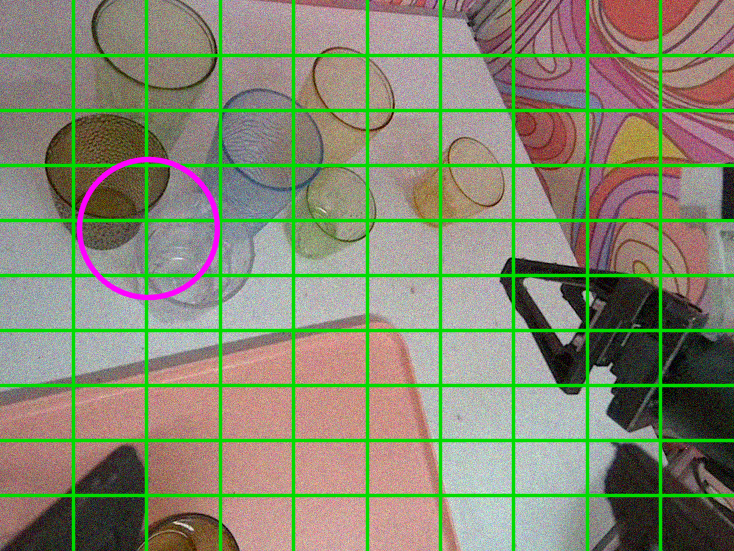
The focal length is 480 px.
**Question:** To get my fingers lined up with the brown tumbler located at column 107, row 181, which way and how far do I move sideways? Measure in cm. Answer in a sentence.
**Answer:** The left-right offset of the brown tumbler located at column 107, row 181 with respect to the end effector is 22.2 centimetres to the left.

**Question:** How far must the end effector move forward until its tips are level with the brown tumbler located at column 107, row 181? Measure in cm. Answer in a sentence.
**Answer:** The remaining forward travel before the fingers are even with the brown tumbler located at column 107, row 181 is 31.1 centimetres.

